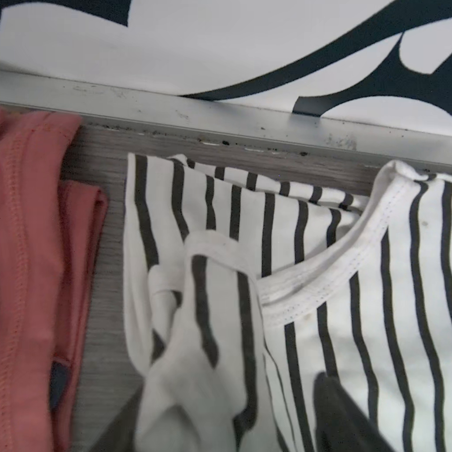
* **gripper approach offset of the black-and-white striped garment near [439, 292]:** 0.065 m
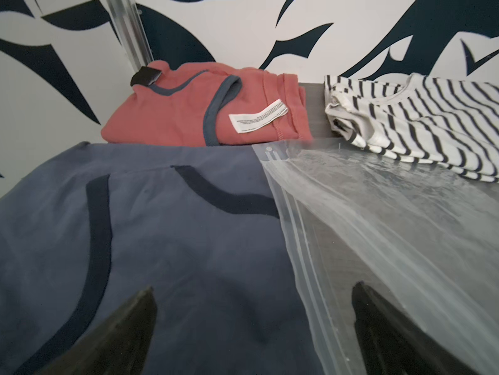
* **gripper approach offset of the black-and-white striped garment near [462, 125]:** 0.213 m
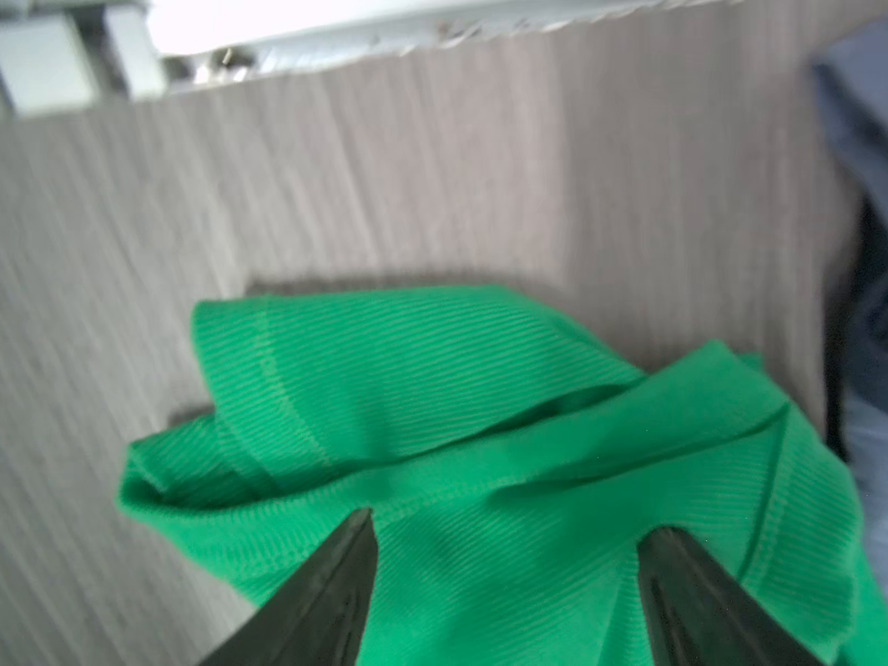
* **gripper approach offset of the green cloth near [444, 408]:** 0.022 m
